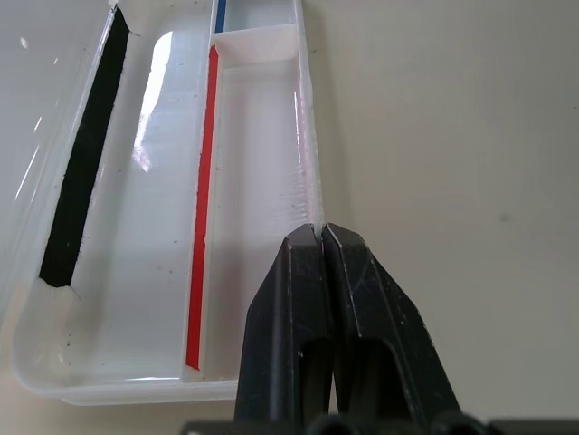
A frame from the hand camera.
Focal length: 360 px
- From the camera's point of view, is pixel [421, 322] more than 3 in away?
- no
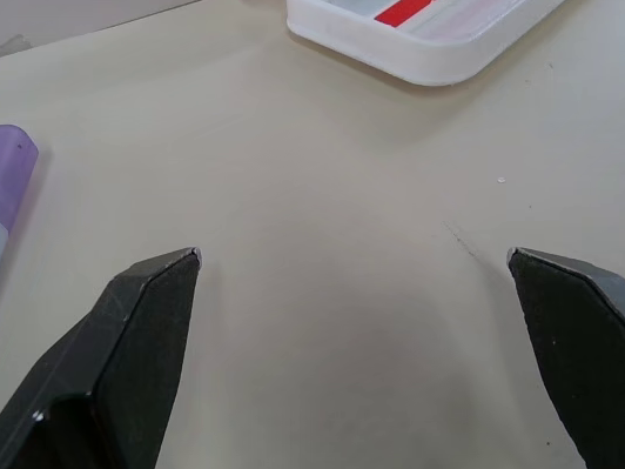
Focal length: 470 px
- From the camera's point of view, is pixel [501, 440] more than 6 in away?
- no
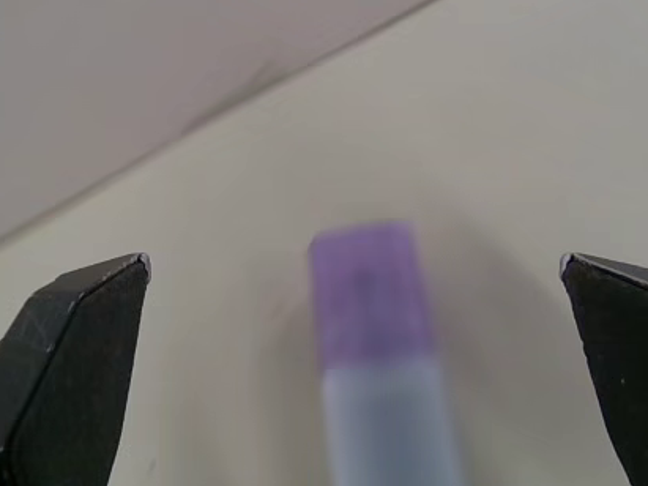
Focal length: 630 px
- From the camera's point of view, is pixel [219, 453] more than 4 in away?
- yes
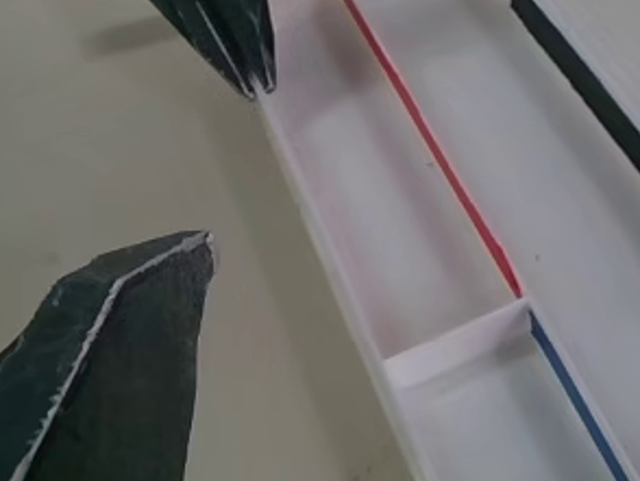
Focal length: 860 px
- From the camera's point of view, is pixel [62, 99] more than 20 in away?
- no
